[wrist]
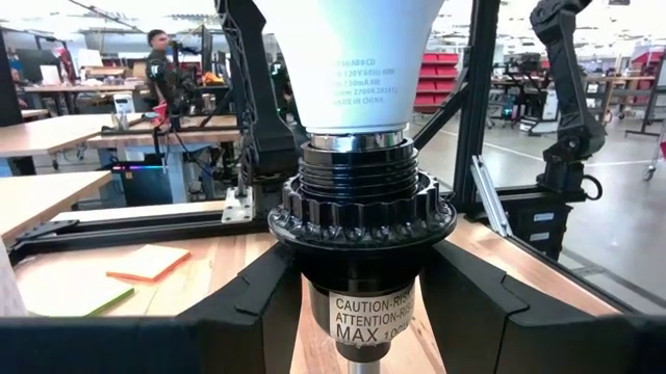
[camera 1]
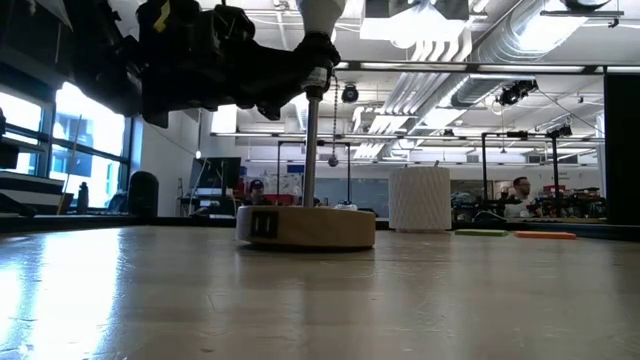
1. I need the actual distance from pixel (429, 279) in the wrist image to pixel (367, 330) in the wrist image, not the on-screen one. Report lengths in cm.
2.2 cm
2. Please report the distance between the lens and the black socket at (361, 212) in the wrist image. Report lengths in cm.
8.0 cm
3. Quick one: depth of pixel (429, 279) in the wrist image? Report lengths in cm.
9.4 cm
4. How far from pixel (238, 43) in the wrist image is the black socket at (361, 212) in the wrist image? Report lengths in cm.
54.1 cm
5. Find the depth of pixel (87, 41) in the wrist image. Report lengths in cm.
410.8 cm
